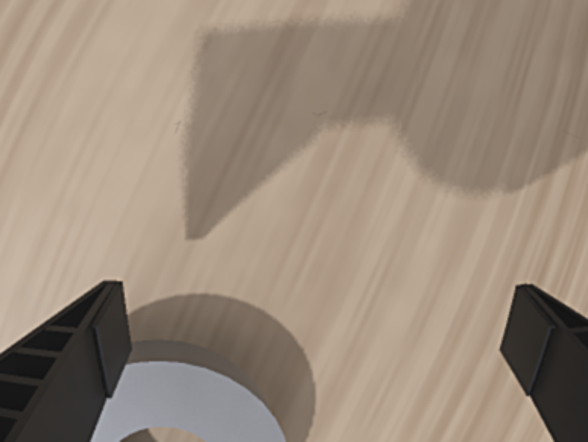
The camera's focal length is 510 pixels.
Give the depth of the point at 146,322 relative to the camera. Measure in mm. Roughly 134 millimeters.
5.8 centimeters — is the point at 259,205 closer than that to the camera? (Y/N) N.
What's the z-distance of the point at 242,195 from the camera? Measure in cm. Roughly 13.9 centimeters.
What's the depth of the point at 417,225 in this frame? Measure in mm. Roughly 153 millimeters.
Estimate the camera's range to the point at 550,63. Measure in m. Roughly 0.165 meters.
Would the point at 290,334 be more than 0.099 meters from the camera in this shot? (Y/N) Y.
